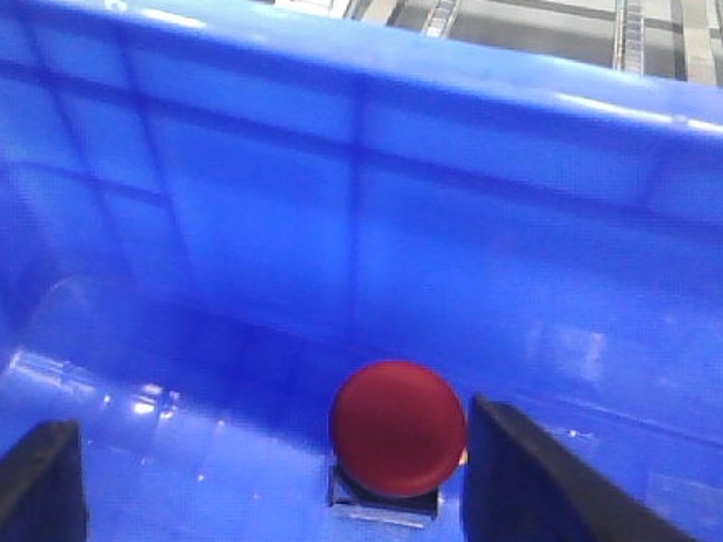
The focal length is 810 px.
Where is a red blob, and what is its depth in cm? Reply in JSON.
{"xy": [397, 425], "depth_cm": 22.6}
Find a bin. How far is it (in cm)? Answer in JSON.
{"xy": [38, 186], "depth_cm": 28.3}
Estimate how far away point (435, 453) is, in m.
0.221
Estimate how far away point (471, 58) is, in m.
0.183
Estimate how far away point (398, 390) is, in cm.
23.0
